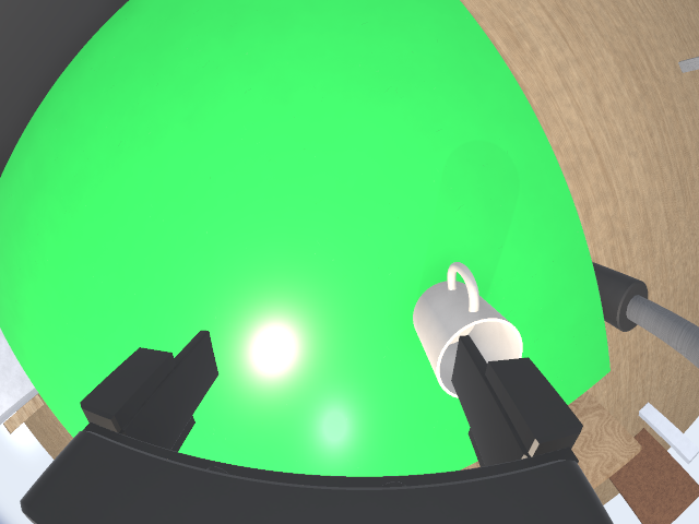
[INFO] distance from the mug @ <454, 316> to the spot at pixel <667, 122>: 238.5 cm
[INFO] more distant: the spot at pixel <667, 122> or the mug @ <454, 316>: The spot at pixel <667, 122>
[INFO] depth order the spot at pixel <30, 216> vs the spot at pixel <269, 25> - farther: The spot at pixel <30, 216>
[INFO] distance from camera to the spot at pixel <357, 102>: 30.8 cm
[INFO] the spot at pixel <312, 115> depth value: 31.1 cm
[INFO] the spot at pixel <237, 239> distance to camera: 34.4 cm
